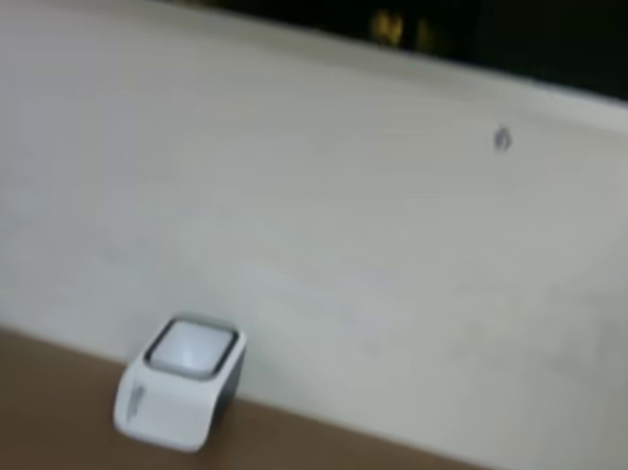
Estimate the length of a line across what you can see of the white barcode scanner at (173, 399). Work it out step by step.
Actual span ≈ 13.8 cm
Opposite edges: (158, 444), (201, 316)
Span in pixels = √((201 - 158)² + (444 - 316)²) = 135 px
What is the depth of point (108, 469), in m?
0.507
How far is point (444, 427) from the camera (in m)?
0.662
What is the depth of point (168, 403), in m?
0.551
